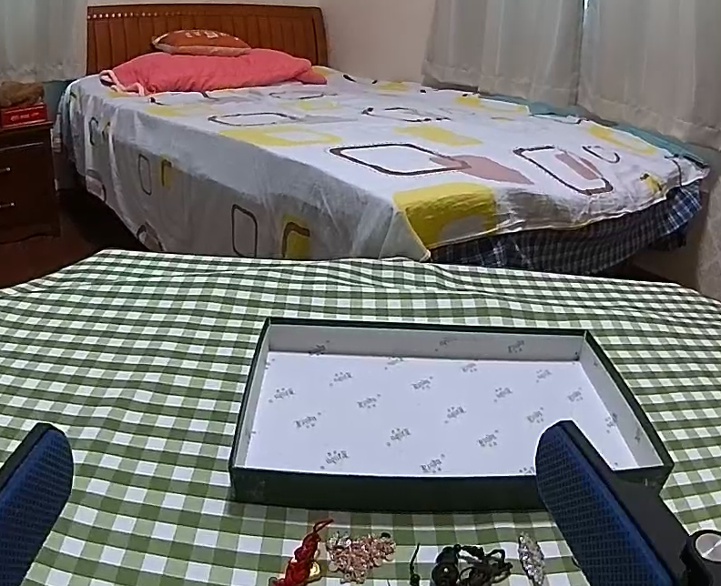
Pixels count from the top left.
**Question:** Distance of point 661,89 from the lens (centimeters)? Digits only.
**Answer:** 162.6

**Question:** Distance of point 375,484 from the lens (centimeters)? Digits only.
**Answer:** 35.5

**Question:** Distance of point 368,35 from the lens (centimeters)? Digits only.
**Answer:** 275.1

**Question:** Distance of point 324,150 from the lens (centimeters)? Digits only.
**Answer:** 105.5

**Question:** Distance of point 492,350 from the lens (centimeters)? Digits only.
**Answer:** 55.3

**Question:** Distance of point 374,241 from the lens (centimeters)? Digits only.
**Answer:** 83.4

